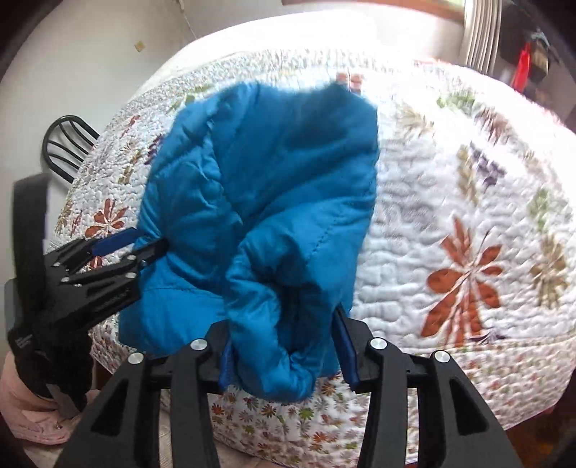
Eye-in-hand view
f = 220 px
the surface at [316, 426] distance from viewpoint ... 15.3 cm
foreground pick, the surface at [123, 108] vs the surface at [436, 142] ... the surface at [436, 142]
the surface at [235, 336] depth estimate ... 9.0 cm
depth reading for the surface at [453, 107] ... 28.1 cm
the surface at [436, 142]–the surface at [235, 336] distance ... 32.4 cm
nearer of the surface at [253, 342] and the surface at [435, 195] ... the surface at [253, 342]
